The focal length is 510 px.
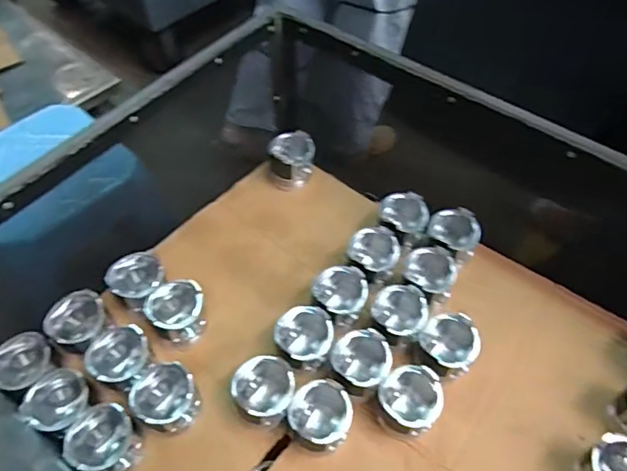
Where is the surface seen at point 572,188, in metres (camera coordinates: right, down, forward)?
(0.639, -0.116, 1.269)

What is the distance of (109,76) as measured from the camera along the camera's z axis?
1551 millimetres

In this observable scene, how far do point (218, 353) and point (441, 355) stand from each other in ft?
1.117

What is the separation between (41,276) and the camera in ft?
2.807

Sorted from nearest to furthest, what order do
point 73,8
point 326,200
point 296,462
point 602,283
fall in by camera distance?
point 296,462, point 326,200, point 602,283, point 73,8

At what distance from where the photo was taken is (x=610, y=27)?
3.879ft

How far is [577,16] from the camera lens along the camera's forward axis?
1.226 m

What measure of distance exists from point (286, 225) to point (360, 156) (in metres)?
0.644

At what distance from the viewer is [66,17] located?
212.3 centimetres

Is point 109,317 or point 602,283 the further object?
point 602,283

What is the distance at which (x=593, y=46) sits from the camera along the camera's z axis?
122.6cm

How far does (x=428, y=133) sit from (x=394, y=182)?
0.182 metres

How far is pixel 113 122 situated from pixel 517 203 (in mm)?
1147

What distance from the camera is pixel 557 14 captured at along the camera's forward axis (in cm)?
124.8

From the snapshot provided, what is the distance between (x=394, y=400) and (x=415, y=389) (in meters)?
0.039

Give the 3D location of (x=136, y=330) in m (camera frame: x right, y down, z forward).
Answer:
(-0.254, 0.137, 0.730)

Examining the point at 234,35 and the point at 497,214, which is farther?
the point at 497,214

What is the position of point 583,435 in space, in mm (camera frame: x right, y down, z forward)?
(384, 284, 728)

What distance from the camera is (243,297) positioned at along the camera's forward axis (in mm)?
865

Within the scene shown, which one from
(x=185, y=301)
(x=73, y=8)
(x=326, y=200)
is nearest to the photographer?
(x=185, y=301)

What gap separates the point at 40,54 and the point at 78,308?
1.091 meters

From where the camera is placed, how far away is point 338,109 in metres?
1.243

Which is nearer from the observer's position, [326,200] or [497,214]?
[326,200]
